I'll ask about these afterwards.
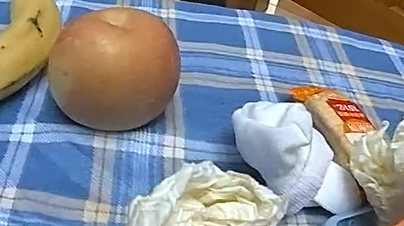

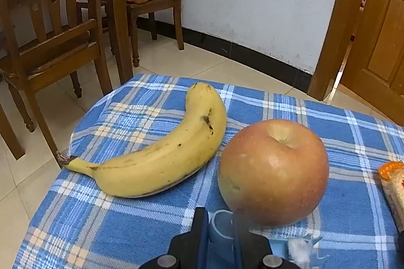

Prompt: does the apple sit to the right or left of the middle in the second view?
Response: Right

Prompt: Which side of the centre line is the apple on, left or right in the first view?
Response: Left

